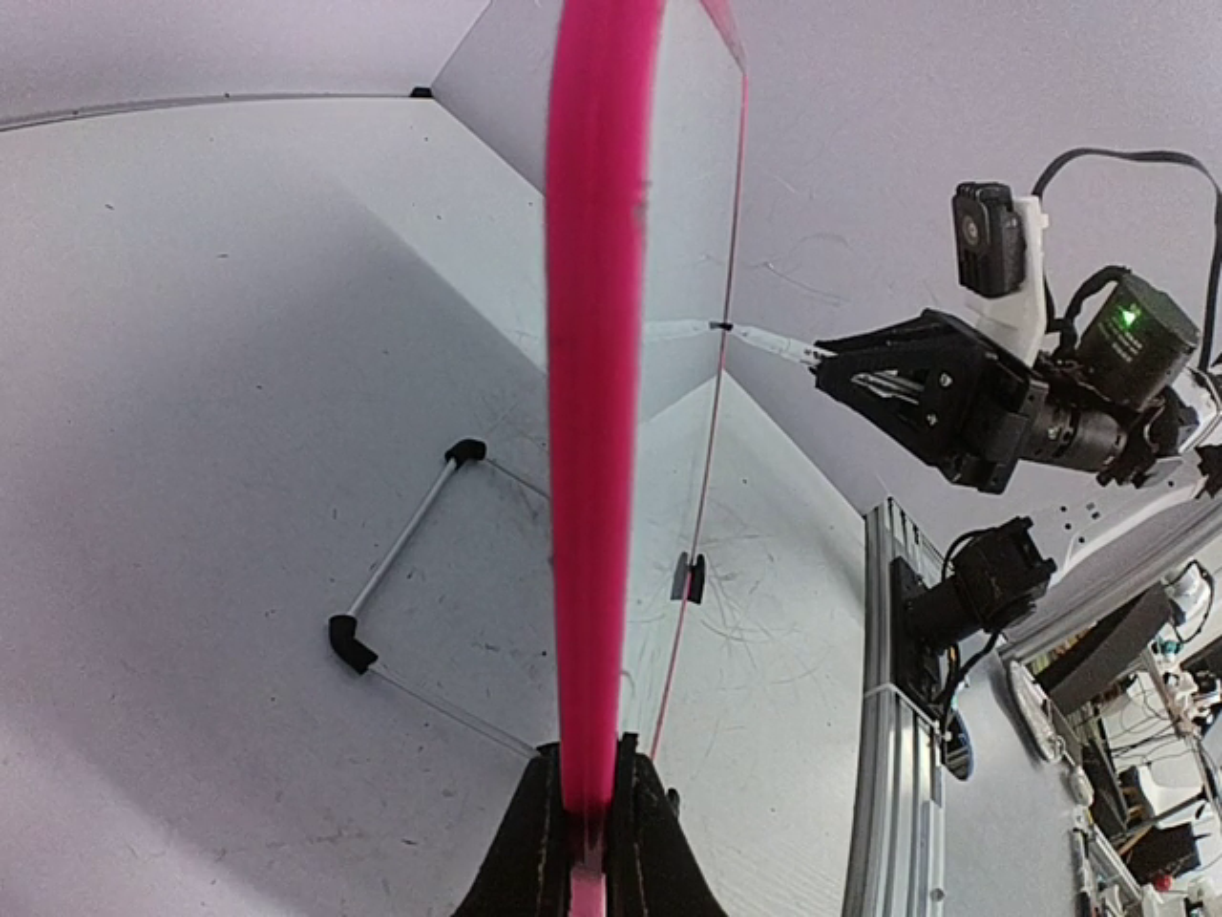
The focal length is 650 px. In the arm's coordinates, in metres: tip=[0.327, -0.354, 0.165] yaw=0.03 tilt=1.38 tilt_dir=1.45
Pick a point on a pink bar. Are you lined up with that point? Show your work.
Pink bar: at (608, 37)
Spot straight below the gripper: (317, 883)
Error right in the image: about -0.058 m (measured in the arm's xy plane; from this camera angle, the point appears right of the landing spot)
Error up in the image: about 0.004 m
Image right, in the arm's axes = (cos(yaw), sin(yaw)) = (cos(0.03), sin(0.03)) = (1.000, 0.030)
Image up, in the arm's axes = (-sin(yaw), cos(yaw)) = (-0.030, 1.000)
Move = error right * image right + error up * image up = -0.058 * (1.000, 0.030) + 0.004 * (-0.030, 1.000) = (-0.058, 0.002) m
New position = tip + move = (0.327, -0.354) + (-0.058, 0.002) = (0.269, -0.352) m
Length of the move = sqrt((-0.058)^2 + 0.002^2) = 0.058 m
Lined up (within 0.02 m)? 0.058 >= 0.02, so no
